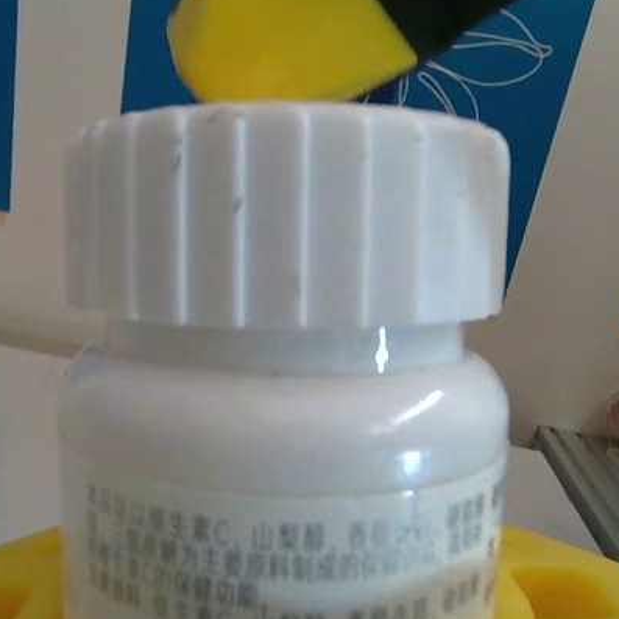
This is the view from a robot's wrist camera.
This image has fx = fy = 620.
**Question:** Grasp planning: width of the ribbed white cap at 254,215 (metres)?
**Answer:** My estimate is 0.015 m.

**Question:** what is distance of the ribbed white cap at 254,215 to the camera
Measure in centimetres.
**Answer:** Looks like 4.2 cm.

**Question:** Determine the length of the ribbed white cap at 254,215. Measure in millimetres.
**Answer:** Probably 37 mm.

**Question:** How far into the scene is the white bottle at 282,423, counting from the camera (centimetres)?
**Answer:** It's roughly 4.3 cm from the lens.

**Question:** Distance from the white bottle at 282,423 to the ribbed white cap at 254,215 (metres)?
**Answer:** Estimated: 0.014 m.

